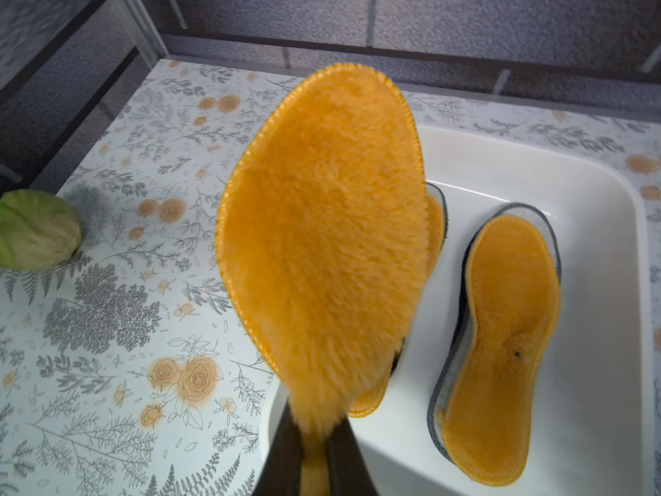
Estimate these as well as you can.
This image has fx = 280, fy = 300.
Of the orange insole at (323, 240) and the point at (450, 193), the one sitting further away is the point at (450, 193).
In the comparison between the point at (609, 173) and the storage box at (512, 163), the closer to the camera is the point at (609, 173).
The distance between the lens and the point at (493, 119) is 41.2 centimetres.
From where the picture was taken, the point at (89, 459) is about 25.8 centimetres away.
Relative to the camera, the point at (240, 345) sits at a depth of 29.9 centimetres.
